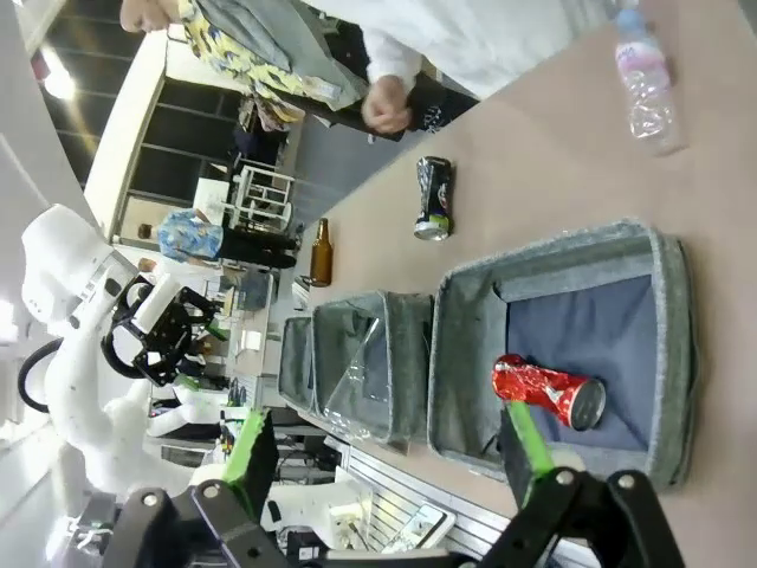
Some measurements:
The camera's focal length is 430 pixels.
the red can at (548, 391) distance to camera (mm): 385
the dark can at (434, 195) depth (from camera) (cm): 64.7
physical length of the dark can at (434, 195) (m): 0.132
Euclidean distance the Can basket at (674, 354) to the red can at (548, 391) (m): 0.145
